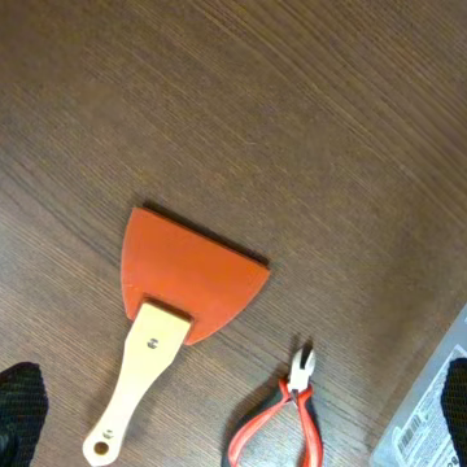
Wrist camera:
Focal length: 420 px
[request] Looking at this frame, how far are the fingertips from the orange scraper at x=192, y=280?
(A) 18.5 centimetres
(B) 36.9 centimetres
[reply] (A)
[request] Looking at this frame, how far are the fingertips from the wooden handle at x=158, y=331?
(A) 19.1 centimetres
(B) 4.7 centimetres
(C) 9.5 centimetres
(D) 38.4 centimetres
[reply] (A)
[request] To aim at the red-handled pliers at x=293, y=391, where should the TCP go, across and up or down?
(A) right 3.3 centimetres / up 15.7 centimetres
(B) left 3.3 centimetres / up 15.7 centimetres
(C) left 3.3 centimetres / down 15.7 centimetres
(D) right 3.3 centimetres / down 15.7 centimetres
[reply] (D)
[request] would 18 centimetres of forward travel leave the gripper short of the red-handled pliers at x=293, y=391
(A) No
(B) Yes
[reply] (A)
